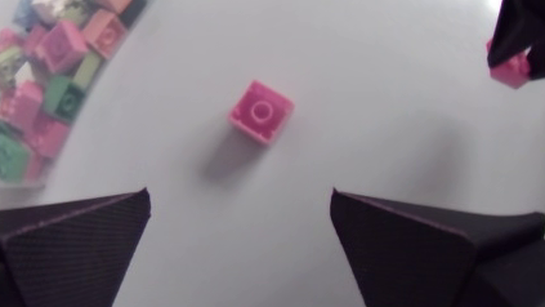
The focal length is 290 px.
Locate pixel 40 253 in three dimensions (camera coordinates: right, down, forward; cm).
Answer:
(-4.4, 2.1, 4.2)

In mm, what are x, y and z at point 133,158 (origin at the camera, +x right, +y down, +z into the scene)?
(-104, 5, 202)

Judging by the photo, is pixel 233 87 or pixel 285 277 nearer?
pixel 285 277

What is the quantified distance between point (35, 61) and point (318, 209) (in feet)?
0.85

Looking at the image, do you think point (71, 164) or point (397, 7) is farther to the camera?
point (397, 7)

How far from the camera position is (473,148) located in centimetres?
19.8

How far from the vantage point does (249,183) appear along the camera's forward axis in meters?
0.20

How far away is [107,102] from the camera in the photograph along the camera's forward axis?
0.21m

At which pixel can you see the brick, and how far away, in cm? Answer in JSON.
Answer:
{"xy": [260, 111], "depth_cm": 18.3}

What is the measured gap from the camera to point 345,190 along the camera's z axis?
0.20 metres

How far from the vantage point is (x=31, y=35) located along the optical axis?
7.13 inches

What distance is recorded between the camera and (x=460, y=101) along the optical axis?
20.5cm

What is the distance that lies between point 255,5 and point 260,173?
140 millimetres

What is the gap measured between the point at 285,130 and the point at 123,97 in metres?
0.13

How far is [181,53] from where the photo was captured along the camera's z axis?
21.7cm

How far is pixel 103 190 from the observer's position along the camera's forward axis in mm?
198

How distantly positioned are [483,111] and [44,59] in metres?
0.37
